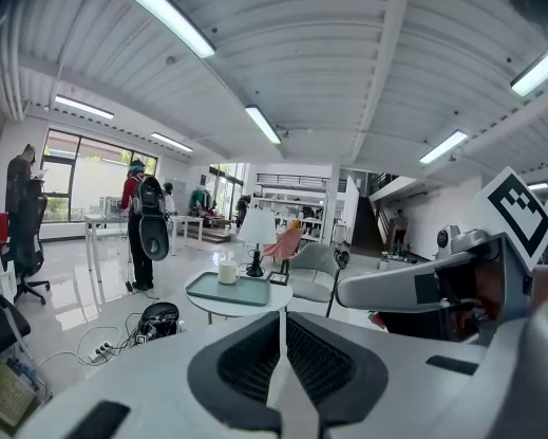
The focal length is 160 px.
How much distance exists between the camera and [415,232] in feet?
14.997

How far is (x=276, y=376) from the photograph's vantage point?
79.5 cm

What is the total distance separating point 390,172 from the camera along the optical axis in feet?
11.771

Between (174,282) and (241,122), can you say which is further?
(241,122)

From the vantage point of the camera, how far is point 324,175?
498.5 cm

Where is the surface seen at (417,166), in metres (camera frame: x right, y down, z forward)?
(3.693, -1.474, 3.201)

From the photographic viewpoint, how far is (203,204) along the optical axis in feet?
17.903

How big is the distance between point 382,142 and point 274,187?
2806 mm

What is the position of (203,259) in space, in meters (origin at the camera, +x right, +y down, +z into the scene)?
(-1.375, 0.757, 2.896)

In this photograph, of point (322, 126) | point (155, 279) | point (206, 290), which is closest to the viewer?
point (206, 290)

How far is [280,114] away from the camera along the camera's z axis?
2.702 meters

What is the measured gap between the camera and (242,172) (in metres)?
5.582

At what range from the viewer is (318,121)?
270.5cm

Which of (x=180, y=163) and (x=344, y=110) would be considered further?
(x=180, y=163)

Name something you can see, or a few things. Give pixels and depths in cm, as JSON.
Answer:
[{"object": "cup", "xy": [228, 272], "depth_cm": 66.7}]

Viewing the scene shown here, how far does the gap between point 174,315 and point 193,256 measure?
213.3 cm

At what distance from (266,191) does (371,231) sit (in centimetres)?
452.0

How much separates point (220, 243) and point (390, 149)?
4884 mm
